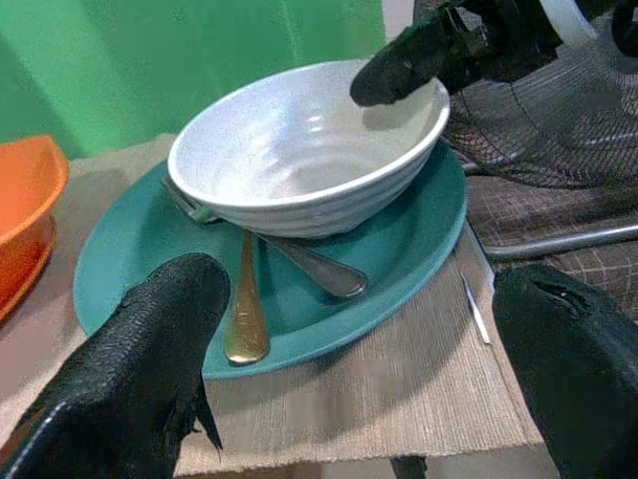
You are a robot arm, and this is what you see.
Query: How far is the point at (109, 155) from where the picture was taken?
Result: 41.6 centimetres.
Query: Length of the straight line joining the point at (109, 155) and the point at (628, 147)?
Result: 64.8 centimetres.
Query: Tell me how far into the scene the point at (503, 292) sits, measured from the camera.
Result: 9.4 centimetres.
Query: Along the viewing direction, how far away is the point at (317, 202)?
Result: 17.2 centimetres.
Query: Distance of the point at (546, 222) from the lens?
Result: 59.4 centimetres.
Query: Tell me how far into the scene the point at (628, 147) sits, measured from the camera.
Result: 57.3 centimetres.
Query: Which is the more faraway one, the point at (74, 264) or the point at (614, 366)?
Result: The point at (74, 264).
